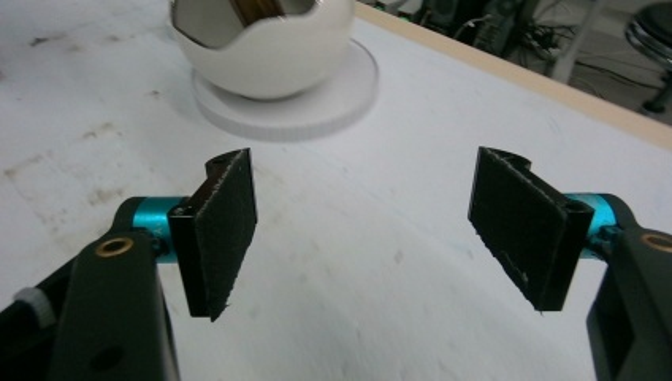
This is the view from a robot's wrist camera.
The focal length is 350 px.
**What is the distance between the camera and the spot at pixel (49, 145), in cm? Just the number.**
25.8

**What is the distance between the camera and the spot at pixel (347, 140), in cm? Just the number.**
27.1

**What is the distance between the camera and the spot at pixel (488, 16), in cm? Just the number.**
144.8

**What is the distance between the camera and the spot at pixel (430, 357), in cm? Just the number.**
17.1

